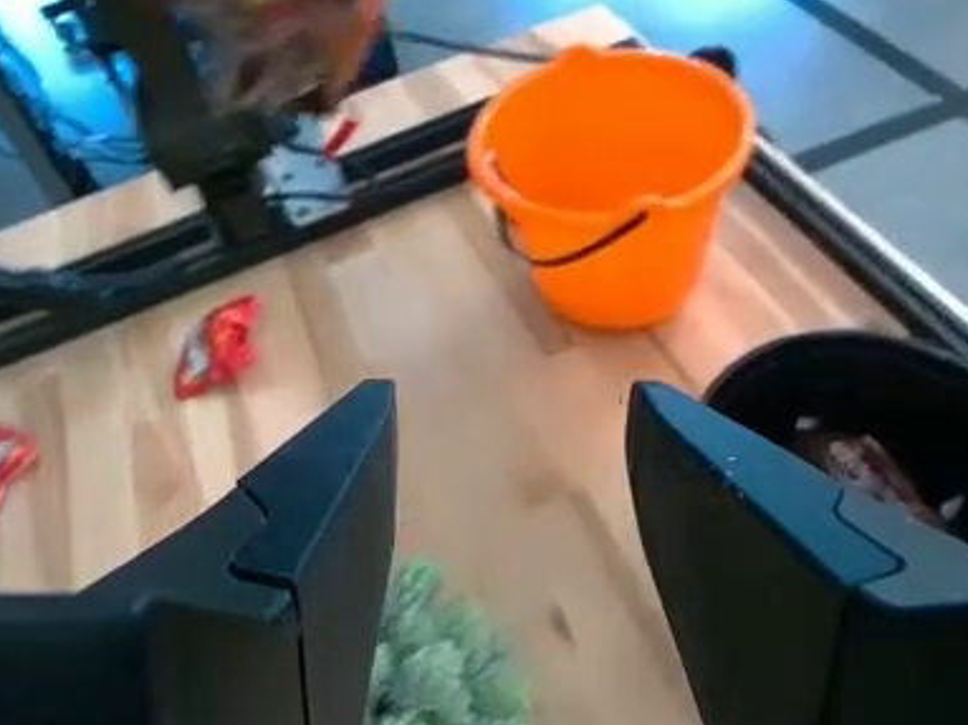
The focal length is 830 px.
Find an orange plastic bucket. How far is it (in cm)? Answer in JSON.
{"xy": [615, 178], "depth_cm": 59.0}
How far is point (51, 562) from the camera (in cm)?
51.5
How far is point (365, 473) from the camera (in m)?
0.081
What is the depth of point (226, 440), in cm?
55.5
